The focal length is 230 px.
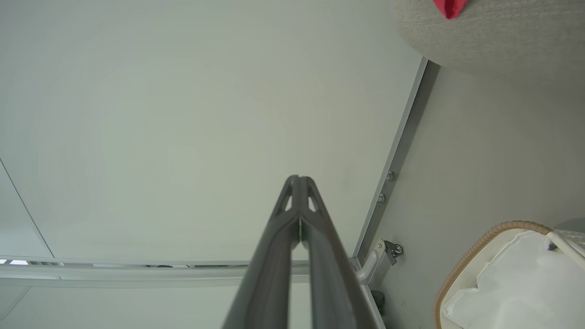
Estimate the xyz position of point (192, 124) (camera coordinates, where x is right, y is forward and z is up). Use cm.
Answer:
(-27.3, 61.1, 10.8)

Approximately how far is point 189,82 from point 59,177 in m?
0.50

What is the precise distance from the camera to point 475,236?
1.621 feet

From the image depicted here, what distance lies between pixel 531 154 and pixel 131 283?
1141 mm

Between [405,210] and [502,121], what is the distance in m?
0.39

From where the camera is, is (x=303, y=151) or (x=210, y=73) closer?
(x=210, y=73)

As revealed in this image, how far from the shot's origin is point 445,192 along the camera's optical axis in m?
0.58

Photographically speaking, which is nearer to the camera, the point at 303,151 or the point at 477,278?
the point at 477,278

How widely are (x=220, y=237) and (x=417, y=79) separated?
0.81 meters

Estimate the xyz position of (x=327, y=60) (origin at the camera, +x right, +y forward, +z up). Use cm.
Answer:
(9.0, 57.2, 26.5)

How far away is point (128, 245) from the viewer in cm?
78.9

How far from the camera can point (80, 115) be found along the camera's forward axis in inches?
22.04

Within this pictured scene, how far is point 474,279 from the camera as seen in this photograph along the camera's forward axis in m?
0.38

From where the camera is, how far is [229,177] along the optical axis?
701 millimetres

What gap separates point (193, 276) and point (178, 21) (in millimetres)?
803

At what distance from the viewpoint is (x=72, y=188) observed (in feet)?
2.14

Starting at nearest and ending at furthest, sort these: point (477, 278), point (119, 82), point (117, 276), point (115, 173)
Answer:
point (477, 278), point (119, 82), point (115, 173), point (117, 276)

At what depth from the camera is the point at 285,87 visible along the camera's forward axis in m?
0.59

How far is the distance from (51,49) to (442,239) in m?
1.07

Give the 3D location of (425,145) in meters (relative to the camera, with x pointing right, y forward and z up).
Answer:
(0.401, 0.667, 0.053)

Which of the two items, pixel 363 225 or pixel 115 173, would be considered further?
pixel 363 225

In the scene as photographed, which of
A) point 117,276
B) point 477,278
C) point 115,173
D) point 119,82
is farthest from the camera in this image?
point 117,276

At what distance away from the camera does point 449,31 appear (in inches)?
8.61
